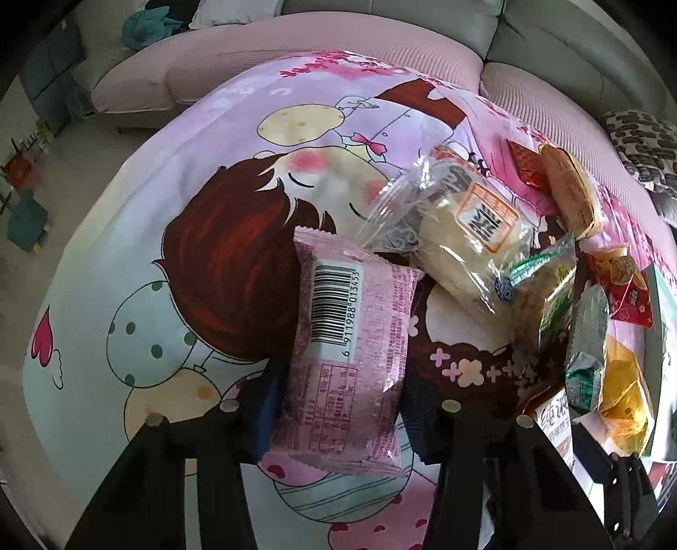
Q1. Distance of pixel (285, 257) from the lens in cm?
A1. 13 centimetres

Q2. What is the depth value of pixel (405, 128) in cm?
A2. 17 centimetres

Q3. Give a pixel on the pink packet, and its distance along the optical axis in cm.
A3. (345, 360), 9 centimetres

